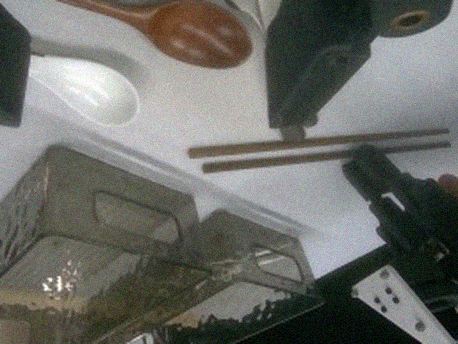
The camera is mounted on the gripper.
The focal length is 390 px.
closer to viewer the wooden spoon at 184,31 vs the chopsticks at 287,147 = the wooden spoon
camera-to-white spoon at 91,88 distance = 246 millimeters
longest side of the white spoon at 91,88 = 67 millimeters
